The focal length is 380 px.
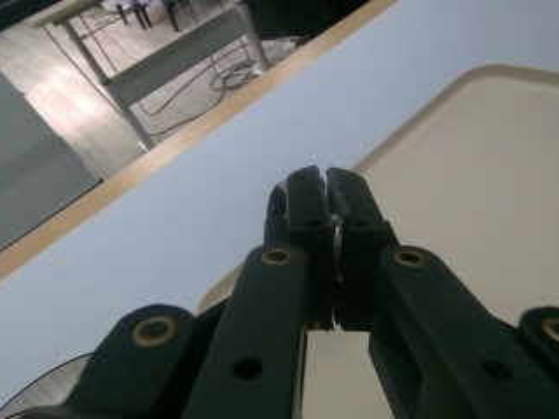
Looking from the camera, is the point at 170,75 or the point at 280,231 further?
the point at 170,75

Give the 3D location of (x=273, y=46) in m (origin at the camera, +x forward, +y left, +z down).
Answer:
(2.367, 0.036, -1.024)

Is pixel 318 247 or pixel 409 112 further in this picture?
pixel 409 112

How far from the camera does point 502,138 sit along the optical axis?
0.305 m

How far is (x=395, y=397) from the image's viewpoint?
0.242 feet

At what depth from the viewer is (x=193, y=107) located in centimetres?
223.7

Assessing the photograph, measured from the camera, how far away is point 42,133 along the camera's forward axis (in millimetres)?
1520

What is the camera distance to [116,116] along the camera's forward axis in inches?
93.75

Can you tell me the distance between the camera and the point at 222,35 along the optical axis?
1820mm

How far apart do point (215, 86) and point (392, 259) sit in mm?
2423

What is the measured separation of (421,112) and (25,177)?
64.56 inches

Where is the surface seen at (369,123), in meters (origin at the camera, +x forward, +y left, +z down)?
(0.386, -0.093, -0.089)

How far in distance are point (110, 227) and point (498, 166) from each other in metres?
0.371

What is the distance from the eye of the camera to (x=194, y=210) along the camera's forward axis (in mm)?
380

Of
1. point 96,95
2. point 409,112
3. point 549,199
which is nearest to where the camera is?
point 549,199

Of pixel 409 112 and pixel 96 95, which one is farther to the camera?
pixel 96 95

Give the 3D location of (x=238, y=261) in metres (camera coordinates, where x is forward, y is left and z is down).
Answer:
(0.314, 0.033, 0.042)

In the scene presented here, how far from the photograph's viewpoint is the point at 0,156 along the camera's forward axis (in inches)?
57.31

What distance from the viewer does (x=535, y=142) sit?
0.291 m

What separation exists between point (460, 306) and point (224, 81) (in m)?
2.460

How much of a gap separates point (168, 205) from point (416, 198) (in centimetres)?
24.8

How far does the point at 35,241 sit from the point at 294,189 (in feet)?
1.578

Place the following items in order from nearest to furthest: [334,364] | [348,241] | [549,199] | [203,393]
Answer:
[203,393] < [348,241] < [334,364] < [549,199]
